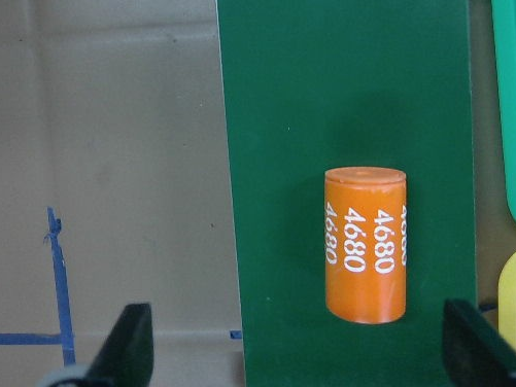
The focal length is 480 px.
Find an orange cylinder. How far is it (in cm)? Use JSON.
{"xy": [366, 197], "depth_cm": 24.6}
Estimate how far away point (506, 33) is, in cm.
31.9
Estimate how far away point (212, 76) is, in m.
0.36
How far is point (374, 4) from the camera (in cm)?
28.1
